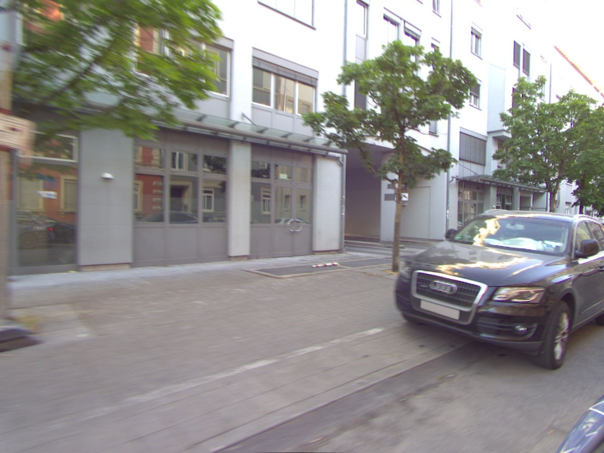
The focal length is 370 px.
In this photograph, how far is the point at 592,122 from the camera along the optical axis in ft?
50.1

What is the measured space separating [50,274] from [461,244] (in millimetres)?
7943

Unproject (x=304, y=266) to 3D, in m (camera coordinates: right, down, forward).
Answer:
(0.06, 1.00, 9.78)

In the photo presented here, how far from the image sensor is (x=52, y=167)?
9697 mm

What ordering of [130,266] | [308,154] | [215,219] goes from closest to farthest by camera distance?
1. [130,266]
2. [215,219]
3. [308,154]

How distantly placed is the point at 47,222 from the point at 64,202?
24.8 inches

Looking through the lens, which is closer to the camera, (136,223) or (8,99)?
(8,99)

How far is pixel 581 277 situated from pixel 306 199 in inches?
446

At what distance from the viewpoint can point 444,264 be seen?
4228mm

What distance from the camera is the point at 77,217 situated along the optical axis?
8.39 m

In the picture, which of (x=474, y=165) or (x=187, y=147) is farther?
(x=474, y=165)

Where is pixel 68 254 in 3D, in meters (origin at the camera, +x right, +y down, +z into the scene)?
(-5.35, 0.62, 8.57)

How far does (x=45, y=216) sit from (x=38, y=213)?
16 cm

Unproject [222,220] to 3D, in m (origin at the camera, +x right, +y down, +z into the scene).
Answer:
(-2.31, -0.16, 10.83)

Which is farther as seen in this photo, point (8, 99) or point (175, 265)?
point (175, 265)

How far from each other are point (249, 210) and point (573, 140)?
1568 cm

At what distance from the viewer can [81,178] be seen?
8306 millimetres

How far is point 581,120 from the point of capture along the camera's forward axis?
17128 mm

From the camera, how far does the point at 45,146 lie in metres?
9.59

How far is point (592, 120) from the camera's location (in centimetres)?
1545

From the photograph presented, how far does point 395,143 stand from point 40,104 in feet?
29.5

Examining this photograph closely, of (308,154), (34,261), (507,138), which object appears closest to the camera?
(34,261)

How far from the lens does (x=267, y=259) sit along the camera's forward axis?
11.2 meters
